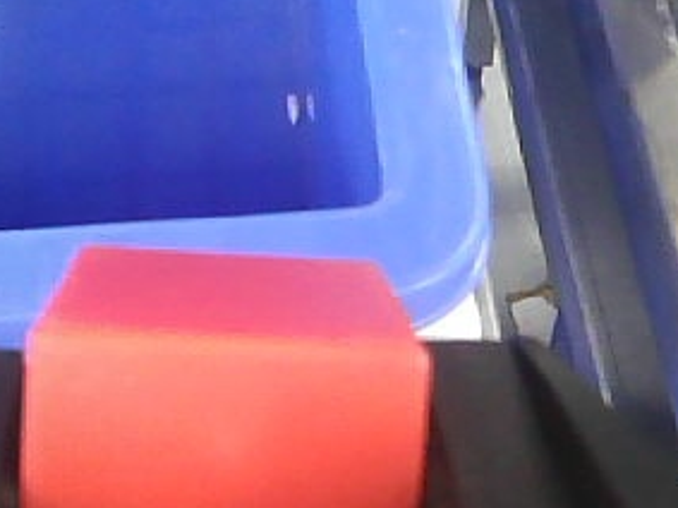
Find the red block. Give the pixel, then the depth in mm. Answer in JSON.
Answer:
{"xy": [224, 478], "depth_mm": 97}

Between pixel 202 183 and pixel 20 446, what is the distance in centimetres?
29.5

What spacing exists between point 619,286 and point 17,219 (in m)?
0.20

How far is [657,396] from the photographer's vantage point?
15.11 inches

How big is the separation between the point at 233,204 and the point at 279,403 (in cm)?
29.2

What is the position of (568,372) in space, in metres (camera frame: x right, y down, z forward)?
(0.019, 0.010, 0.104)

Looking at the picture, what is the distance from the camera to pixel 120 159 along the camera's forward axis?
0.39 meters

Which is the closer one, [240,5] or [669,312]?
[669,312]

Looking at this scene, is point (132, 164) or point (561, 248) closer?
point (132, 164)

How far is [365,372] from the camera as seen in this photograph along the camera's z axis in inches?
3.80

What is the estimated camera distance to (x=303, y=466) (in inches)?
3.86

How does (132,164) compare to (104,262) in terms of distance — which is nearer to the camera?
(104,262)

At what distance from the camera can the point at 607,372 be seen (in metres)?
0.41

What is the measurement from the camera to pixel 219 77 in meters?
0.41

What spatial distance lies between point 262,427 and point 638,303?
1.052 feet

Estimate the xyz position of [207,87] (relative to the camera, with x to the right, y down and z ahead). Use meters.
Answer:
(-0.045, -0.057, 0.404)

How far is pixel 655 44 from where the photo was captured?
39.0 cm

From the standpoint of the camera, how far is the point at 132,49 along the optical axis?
1.343ft
